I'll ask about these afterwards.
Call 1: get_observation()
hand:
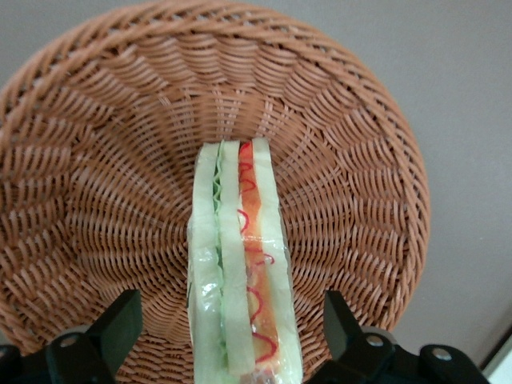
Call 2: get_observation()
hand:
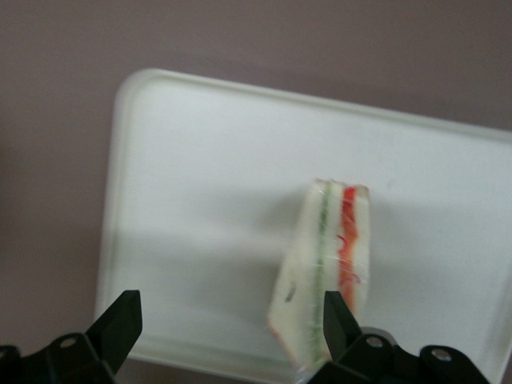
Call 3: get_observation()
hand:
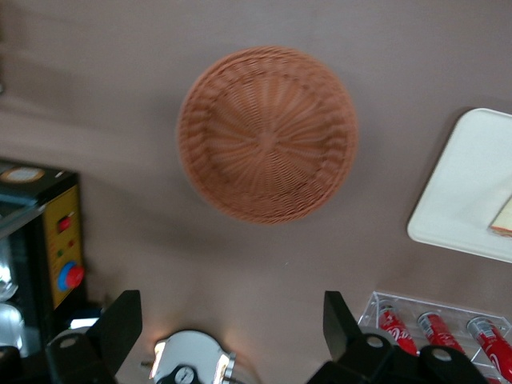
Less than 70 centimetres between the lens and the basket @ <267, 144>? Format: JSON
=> {"estimate": true}
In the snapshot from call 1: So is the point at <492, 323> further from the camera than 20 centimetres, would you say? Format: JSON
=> {"estimate": true}
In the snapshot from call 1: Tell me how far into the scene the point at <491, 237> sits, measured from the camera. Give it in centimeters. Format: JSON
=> {"estimate_cm": 27.4}
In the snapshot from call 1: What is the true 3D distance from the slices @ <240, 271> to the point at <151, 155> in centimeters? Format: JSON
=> {"estimate_cm": 11.3}
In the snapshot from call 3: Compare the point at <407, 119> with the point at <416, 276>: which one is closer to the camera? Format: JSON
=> {"estimate": "point at <407, 119>"}
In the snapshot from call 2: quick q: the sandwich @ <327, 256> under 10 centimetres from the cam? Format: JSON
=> {"estimate": false}
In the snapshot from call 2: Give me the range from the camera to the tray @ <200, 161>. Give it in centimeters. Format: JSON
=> {"estimate_cm": 27.5}
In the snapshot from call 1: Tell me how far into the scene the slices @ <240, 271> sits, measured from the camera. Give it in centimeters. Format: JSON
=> {"estimate_cm": 15.7}
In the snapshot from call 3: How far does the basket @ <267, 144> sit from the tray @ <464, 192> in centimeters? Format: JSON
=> {"estimate_cm": 37.9}
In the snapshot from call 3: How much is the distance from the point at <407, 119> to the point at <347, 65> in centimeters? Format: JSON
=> {"estimate_cm": 14.3}
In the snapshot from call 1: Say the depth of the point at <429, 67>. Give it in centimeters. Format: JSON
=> {"estimate_cm": 22.6}
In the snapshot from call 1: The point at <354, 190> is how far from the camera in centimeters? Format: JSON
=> {"estimate_cm": 23.6}
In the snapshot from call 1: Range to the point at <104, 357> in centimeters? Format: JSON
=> {"estimate_cm": 11.2}
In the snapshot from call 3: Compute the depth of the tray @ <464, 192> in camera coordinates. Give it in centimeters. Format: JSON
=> {"estimate_cm": 57.6}
